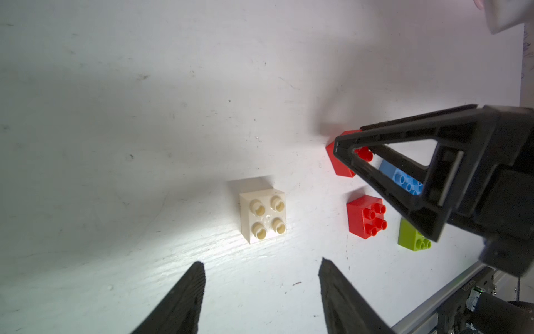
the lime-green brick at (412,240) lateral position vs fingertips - 18.4 cm right.
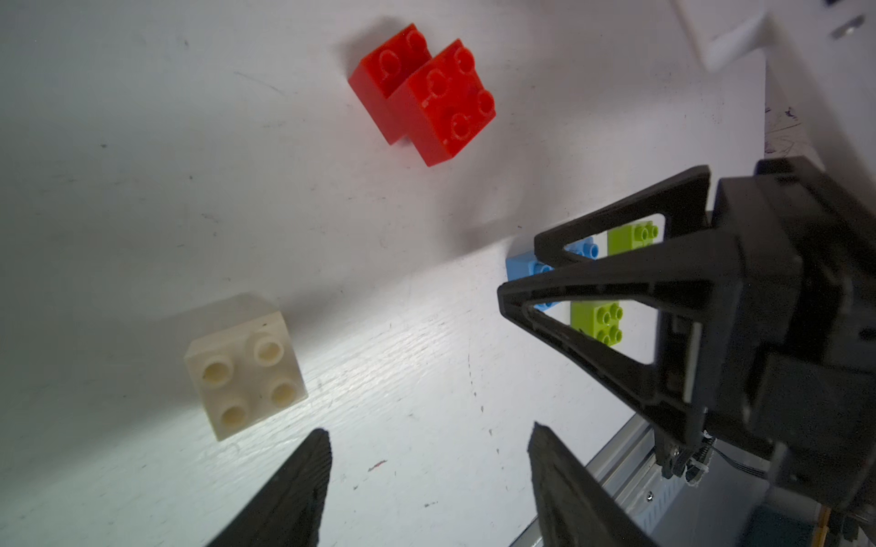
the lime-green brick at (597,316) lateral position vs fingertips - 11.7 cm right.
